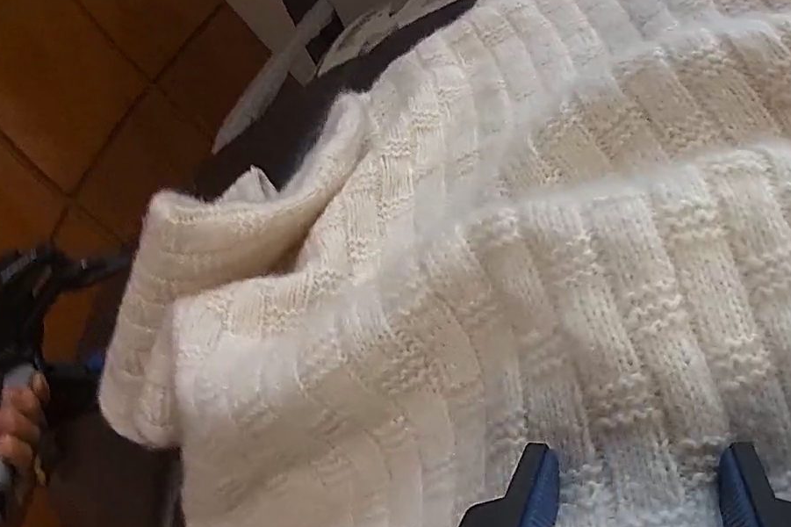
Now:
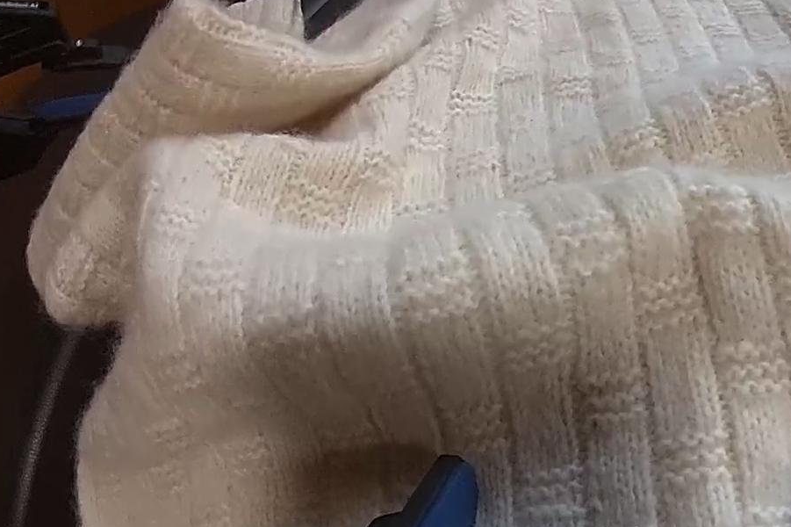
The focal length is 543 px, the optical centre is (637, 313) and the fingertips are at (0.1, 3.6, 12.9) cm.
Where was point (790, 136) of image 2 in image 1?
[606, 139]
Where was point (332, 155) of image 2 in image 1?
[290, 284]
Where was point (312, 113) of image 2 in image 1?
[282, 252]
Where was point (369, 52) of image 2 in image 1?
[304, 191]
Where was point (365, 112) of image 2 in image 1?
[313, 244]
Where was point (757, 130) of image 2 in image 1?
[578, 146]
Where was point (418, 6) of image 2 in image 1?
[341, 140]
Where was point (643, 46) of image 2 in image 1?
[520, 102]
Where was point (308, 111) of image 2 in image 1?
[278, 251]
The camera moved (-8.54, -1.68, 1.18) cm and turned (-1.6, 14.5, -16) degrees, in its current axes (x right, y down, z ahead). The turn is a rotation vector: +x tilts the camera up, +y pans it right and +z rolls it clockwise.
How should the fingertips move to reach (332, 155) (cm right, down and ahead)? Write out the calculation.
Same point in image 1: (290, 284)
Lens distortion: too large to triangulate
Estimated depth ≈ 13.7 cm
Right of the camera ≈ -9.0 cm
Down from the camera ≈ -4.7 cm
From the fingertips = (right, down, depth) - fingertips = (-9.0, -4.7, 13.7) - (0.1, 3.6, 12.9) = (-9.1, -8.3, 0.8) cm
Would the fingertips close on that exact spot? no
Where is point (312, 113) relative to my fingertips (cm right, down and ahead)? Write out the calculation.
Same point in image 1: (282, 252)
Lens distortion: too large to triangulate
Estimated depth ≈ 14.9 cm
Right of the camera ≈ -10.9 cm
Down from the camera ≈ -6.7 cm
From the fingertips = (right, down, depth) - fingertips = (-10.9, -6.7, 14.9) - (0.1, 3.6, 12.9) = (-11.0, -10.3, 2.0) cm
Would the fingertips close on that exact spot? no
